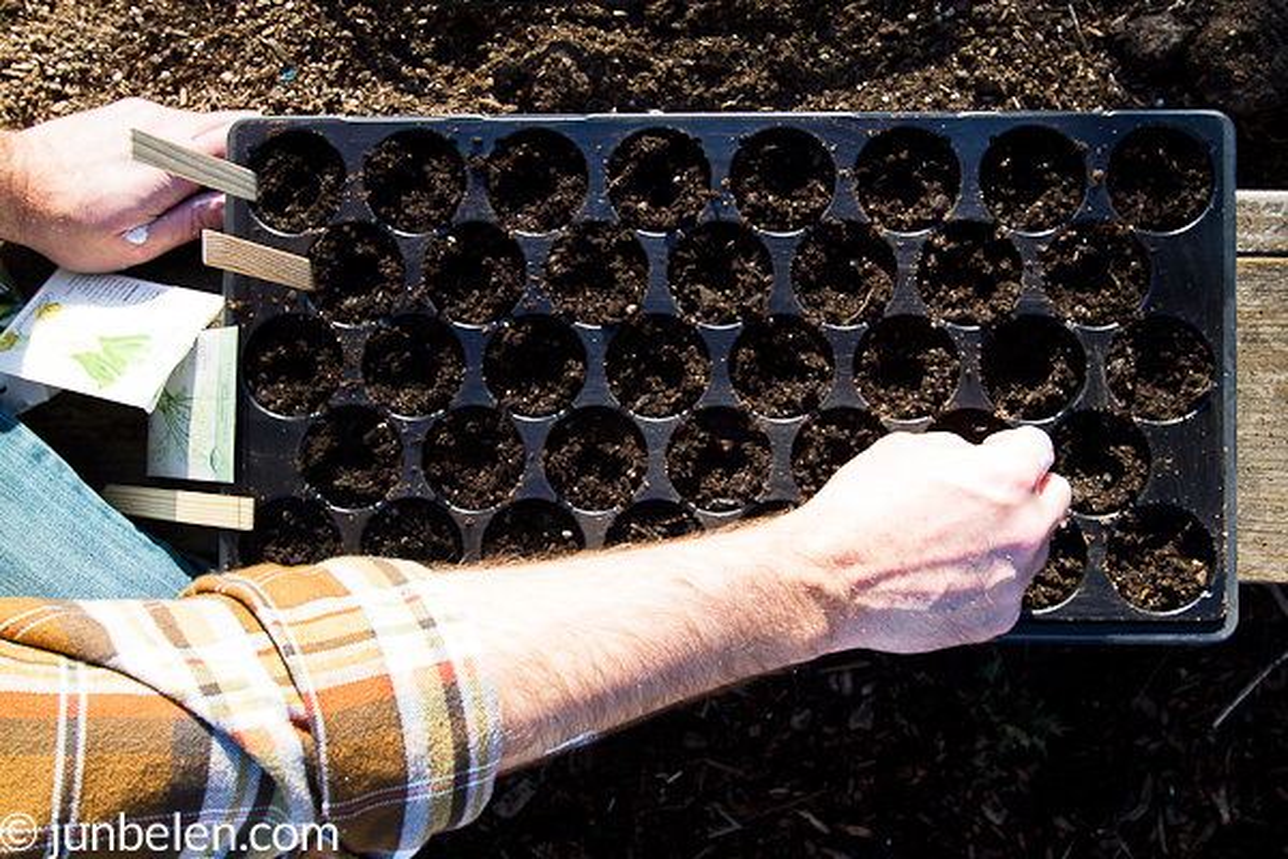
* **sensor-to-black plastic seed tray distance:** 0.623 m
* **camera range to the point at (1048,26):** 0.729 m
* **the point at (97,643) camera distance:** 0.460 m
